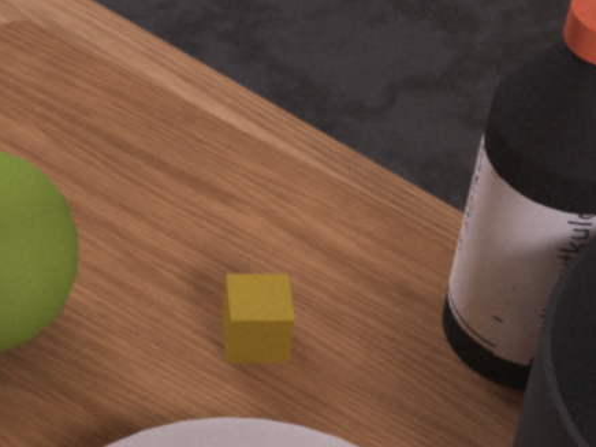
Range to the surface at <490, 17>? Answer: 196.3 cm
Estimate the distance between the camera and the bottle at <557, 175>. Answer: 68.2 cm
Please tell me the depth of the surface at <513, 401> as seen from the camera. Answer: 75.6 cm
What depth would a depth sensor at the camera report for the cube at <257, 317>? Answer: 73.9 cm
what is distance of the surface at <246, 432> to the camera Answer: 70.5 cm
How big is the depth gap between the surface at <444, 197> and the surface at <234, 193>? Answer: 94.9 cm
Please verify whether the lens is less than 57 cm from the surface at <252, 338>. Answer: no
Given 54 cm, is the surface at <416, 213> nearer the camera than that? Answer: no
